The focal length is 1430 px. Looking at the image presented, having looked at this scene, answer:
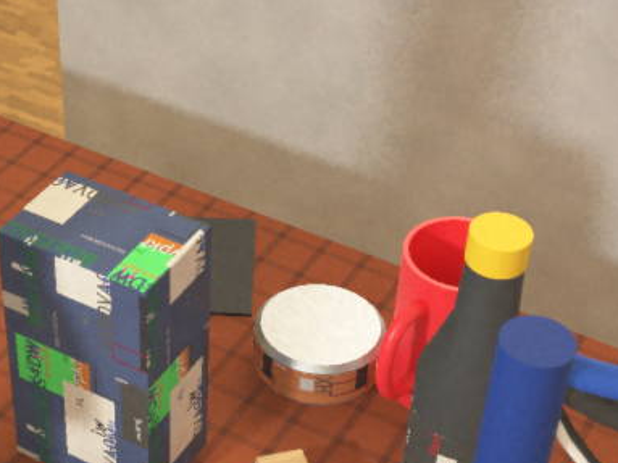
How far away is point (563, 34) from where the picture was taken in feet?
3.724

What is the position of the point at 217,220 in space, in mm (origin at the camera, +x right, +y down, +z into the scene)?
(-68, -8, 1055)

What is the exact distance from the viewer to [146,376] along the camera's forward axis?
766mm

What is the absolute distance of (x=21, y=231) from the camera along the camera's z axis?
29.95 inches

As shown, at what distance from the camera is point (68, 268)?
2.453ft

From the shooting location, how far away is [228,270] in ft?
3.317

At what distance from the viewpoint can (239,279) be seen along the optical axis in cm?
100.3

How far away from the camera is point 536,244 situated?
4.127ft

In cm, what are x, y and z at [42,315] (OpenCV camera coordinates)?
(-14.7, 4.6, 78.1)

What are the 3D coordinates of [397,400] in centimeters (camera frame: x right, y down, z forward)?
(5.7, 10.9, 92.5)

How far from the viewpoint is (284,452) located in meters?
0.844

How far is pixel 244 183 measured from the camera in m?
1.385

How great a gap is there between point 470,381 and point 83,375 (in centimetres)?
21.8
